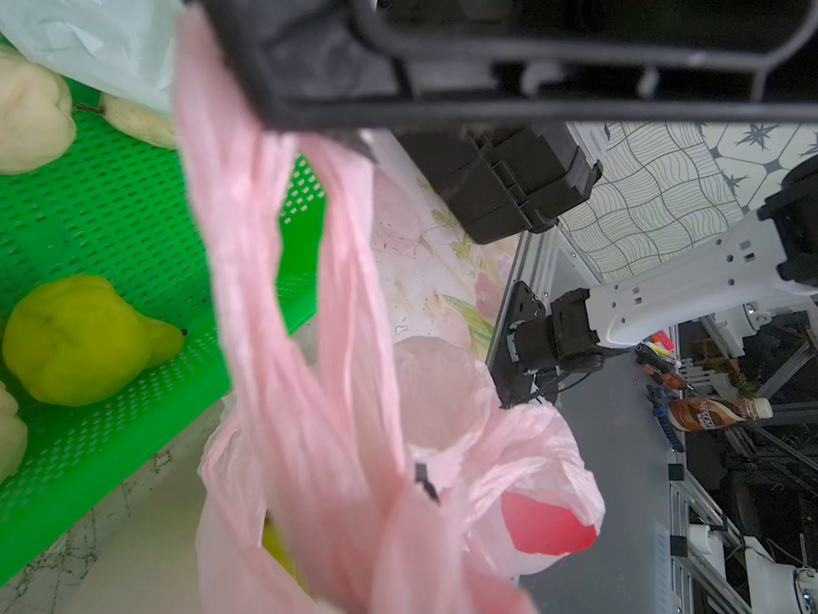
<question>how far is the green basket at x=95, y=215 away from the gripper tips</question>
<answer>approx. 32.3 cm</answer>
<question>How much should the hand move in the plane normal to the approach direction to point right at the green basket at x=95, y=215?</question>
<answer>left 22.7 cm; down 2.1 cm</answer>
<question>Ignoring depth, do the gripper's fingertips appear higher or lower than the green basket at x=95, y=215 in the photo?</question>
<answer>lower</answer>
